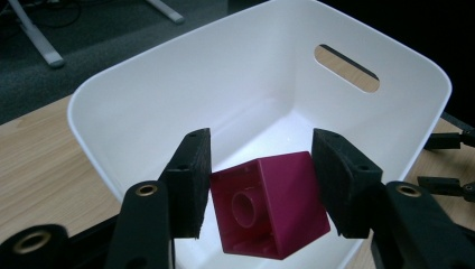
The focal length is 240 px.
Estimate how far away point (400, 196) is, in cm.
6.4
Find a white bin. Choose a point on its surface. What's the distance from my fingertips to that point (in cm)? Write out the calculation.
Where the fingertips would meet: at (258, 151), depth ≈ 11.4 cm
White bin: at (234, 80), depth ≈ 28.5 cm
Forward = object depth - fingertip depth = 28.5 - 11.4 = 17.1 cm
Right of the fingertips ≈ -1.3 cm
Down from the fingertips ≈ -7.2 cm
Straight-line distance = sqrt(forward^2 + right^2 + down^2) = sqrt(17.1^2 + (-1.3)^2 + (-7.2)^2) = 18.6 cm
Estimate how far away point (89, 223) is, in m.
0.244
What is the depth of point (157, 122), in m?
0.231
